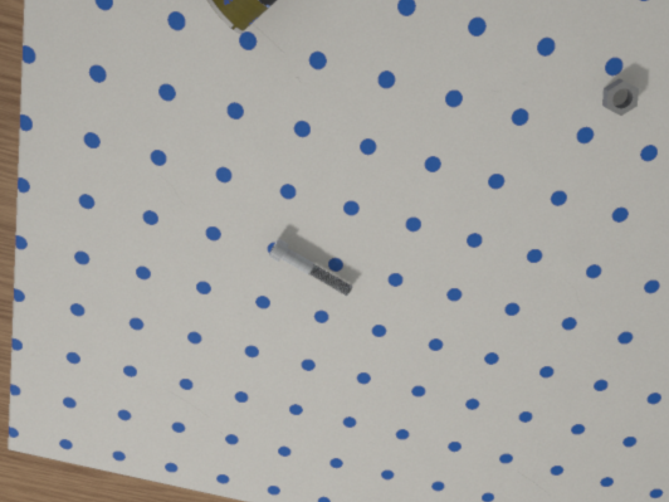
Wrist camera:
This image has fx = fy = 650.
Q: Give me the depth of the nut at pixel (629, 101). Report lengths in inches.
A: 13.7in
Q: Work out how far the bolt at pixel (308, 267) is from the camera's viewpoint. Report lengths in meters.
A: 0.397m
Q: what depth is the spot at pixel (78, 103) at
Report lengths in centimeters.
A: 37.6cm
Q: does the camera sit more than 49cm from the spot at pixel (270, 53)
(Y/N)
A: N
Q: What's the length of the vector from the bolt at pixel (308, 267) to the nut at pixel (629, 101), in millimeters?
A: 202mm
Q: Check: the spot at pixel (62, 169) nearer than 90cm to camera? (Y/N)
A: Y
